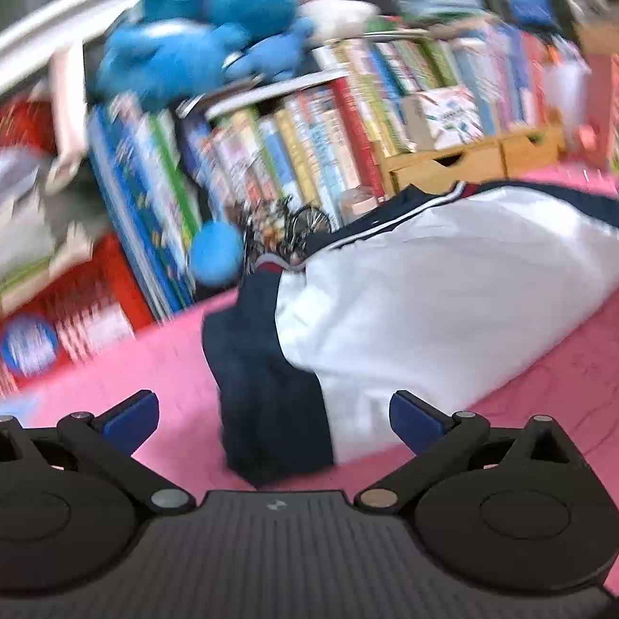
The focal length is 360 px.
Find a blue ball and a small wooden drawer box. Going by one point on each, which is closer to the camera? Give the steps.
Blue ball: pixel (217, 245), depth ≈ 39.7 cm
Small wooden drawer box: pixel (537, 149), depth ≈ 47.7 cm
Depths: 39.7 < 47.7
Closer to the camera: blue ball
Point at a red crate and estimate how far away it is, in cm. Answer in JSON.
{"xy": [98, 286], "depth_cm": 37.7}
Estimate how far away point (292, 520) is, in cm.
5.3
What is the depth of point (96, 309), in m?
0.387
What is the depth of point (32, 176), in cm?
30.3
